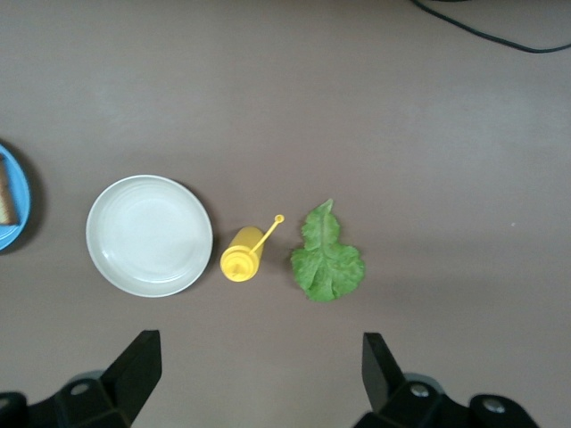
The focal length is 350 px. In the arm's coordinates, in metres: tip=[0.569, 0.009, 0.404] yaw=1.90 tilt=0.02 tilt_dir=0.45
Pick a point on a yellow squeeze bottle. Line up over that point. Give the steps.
Yellow squeeze bottle: at (241, 258)
Going straight down, the gripper lands at: (278, 219)
Error right in the picture ≈ -0.043 m
Error up in the picture ≈ -0.026 m
Picture right, in the arm's axes = (cos(yaw), sin(yaw)) = (cos(1.90), sin(1.90)) = (-0.323, 0.946)
Picture up, in the arm's axes = (-sin(yaw), cos(yaw)) = (-0.946, -0.323)
Move = error right × picture right + error up × picture up = -0.043 × (-0.323, 0.946) + (-0.026) × (-0.946, -0.323) = (0.038, -0.032) m
New position = tip + move = (0.569, 0.009) + (0.038, -0.032) = (0.607, -0.023) m
Length of the move = √(0.038² + (-0.032)²) = 0.050 m
Lined up already (within 0.02 m)? 0.050 ≥ 0.02, so no
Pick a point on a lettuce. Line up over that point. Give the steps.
Lettuce: at (327, 267)
Going straight down, the gripper lands at: (278, 219)
Error right in the picture ≈ 0.080 m
Error up in the picture ≈ -0.079 m
Picture right, in the arm's axes = (cos(yaw), sin(yaw)) = (cos(1.90), sin(1.90)) = (-0.323, 0.946)
Picture up, in the arm's axes = (-sin(yaw), cos(yaw)) = (-0.946, -0.323)
Move = error right × picture right + error up × picture up = 0.080 × (-0.323, 0.946) + (-0.079) × (-0.946, -0.323) = (0.049, 0.101) m
New position = tip + move = (0.569, 0.009) + (0.049, 0.101) = (0.618, 0.110) m
Length of the move = √(0.049² + 0.101²) = 0.112 m
Lined up already (within 0.02 m)? 0.112 ≥ 0.02, so no
